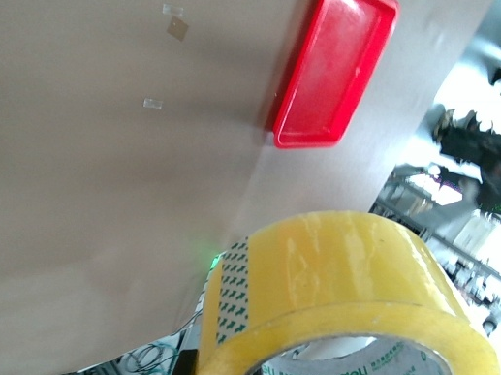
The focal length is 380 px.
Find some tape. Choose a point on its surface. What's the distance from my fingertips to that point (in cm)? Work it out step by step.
Where the fingertips would meet: pixel (220, 370), depth ~ 16.4 cm
Tape: pixel (350, 282), depth ~ 11.6 cm
Ahead = object depth - fingertip depth = 11.6 - 16.4 = -4.8 cm
Right of the fingertips ~ 4.3 cm
Down from the fingertips ~ -4.6 cm
Straight-line distance = sqrt(ahead**2 + right**2 + down**2) = sqrt((-4.8)**2 + 4.3**2 + (-4.6)**2) = 7.9 cm
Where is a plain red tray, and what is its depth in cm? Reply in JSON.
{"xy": [352, 25], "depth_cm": 77.1}
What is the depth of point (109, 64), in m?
0.497
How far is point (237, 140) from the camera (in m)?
0.753
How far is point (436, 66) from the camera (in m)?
1.152
